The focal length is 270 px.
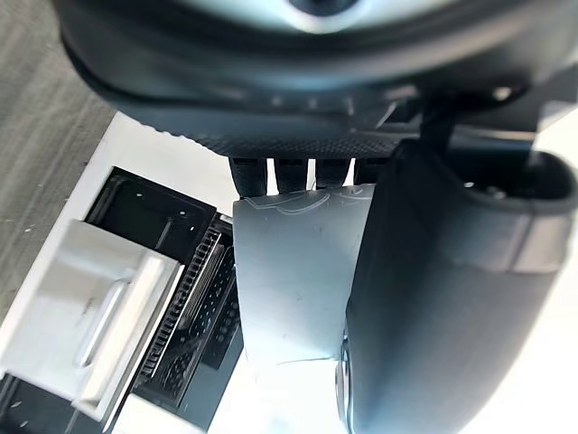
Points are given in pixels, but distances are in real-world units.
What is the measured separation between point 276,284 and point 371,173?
59 mm

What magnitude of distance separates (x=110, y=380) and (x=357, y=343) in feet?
1.738

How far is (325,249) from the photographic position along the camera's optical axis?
89 mm

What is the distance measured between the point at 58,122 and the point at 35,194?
0.705ft

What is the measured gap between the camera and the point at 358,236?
0.090 meters

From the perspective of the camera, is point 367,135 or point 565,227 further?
point 367,135

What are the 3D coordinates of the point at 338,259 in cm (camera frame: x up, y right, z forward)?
(-0.9, 1.2, 8.8)

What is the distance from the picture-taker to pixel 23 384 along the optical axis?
1.382 ft

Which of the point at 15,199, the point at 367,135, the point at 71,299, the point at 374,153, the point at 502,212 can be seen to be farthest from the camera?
the point at 15,199

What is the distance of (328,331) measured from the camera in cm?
8.3

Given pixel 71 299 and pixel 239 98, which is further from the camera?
pixel 71 299

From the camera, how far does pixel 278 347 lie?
8.4 centimetres

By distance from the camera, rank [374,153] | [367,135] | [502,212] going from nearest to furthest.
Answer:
1. [502,212]
2. [367,135]
3. [374,153]

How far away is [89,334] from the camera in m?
0.432

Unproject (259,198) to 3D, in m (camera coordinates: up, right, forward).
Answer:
(0.012, -0.016, 0.102)

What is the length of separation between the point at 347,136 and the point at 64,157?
1029 mm

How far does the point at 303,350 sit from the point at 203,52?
78 millimetres

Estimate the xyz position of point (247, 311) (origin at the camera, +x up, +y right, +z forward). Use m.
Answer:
(-0.026, -0.017, 0.086)

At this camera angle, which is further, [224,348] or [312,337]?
[224,348]

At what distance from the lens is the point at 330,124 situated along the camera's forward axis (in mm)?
53

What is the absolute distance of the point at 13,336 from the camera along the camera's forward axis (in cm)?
43.2

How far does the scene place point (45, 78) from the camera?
0.663 m
